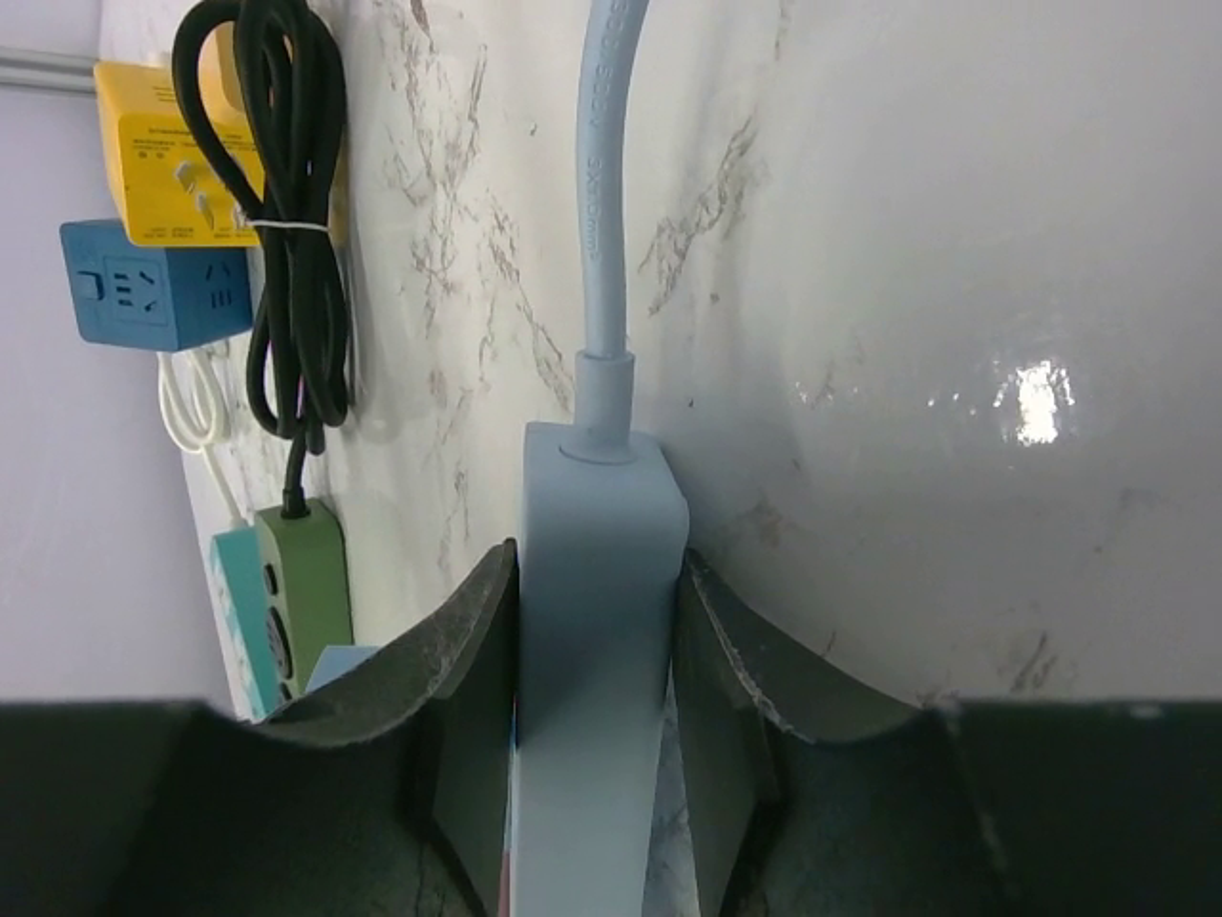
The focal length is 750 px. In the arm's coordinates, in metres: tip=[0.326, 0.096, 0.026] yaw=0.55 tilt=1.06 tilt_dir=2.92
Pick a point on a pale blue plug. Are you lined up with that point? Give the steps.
Pale blue plug: pixel (602, 495)
Going straight down, the gripper lands at: (663, 546)
Error right in the picture ≈ 0.020 m, ignoring height (the point only appears left of the landing spot because of the viewpoint)
Error up in the picture ≈ 0.021 m
Picture right, in the arm's axes = (cos(yaw), sin(yaw)) = (cos(0.55), sin(0.55)) = (0.853, 0.523)
Picture up, in the arm's axes = (-sin(yaw), cos(yaw)) = (-0.523, 0.853)
Move = error right × picture right + error up × picture up = 0.020 × (0.853, 0.523) + 0.021 × (-0.523, 0.853) = (0.006, 0.028) m
Goal = tip + move = (0.326, 0.096) + (0.006, 0.028) = (0.332, 0.124) m
Length of the move = √(0.006² + 0.028²) = 0.029 m
Lined up (within 0.02 m)? 0.029 ≥ 0.02, so no
